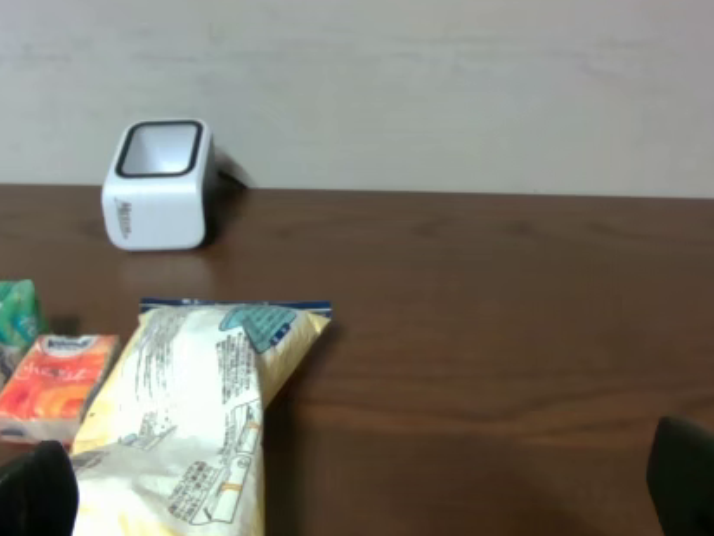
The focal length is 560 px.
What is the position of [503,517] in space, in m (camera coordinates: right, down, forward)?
(0.071, 0.121, 0.270)

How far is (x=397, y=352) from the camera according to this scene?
14.94 inches

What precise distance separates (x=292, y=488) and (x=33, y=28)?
0.537m

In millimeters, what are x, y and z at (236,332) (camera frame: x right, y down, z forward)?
(-63, 34, 293)

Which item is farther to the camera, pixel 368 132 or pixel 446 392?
pixel 368 132

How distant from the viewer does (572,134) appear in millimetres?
570

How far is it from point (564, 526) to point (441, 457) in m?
0.068

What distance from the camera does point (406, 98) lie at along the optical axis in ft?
1.858

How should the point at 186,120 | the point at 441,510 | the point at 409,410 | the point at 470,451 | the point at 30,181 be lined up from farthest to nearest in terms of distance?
the point at 30,181 → the point at 186,120 → the point at 409,410 → the point at 470,451 → the point at 441,510

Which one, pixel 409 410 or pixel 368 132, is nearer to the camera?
pixel 409 410

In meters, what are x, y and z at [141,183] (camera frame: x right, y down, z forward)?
(-0.185, -0.073, 0.481)

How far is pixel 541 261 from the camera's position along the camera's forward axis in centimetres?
48.0

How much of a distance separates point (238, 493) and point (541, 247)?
0.368 m

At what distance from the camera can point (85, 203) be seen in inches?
23.69

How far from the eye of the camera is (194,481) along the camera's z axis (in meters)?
0.229

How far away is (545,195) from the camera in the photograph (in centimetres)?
60.0

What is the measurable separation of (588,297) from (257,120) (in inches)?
14.53

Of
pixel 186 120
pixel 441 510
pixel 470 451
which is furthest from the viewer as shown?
pixel 186 120

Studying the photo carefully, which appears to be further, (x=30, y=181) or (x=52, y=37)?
(x=30, y=181)

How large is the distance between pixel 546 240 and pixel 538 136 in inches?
4.86

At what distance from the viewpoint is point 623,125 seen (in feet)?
1.840

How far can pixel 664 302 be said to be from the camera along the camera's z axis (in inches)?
16.76

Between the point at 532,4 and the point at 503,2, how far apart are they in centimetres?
2.6
